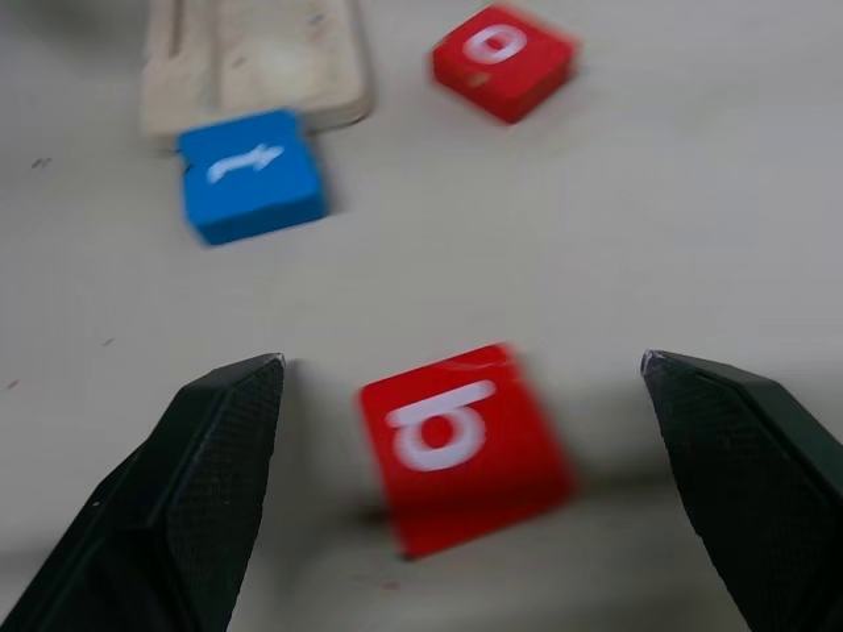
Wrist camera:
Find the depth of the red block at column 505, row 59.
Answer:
I'd say 13.9 cm.
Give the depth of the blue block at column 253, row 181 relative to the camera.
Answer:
Looks like 12.1 cm.
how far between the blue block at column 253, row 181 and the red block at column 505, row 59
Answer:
I get 7.5 cm.
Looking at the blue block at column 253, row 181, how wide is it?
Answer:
I'd put it at 3.1 cm.
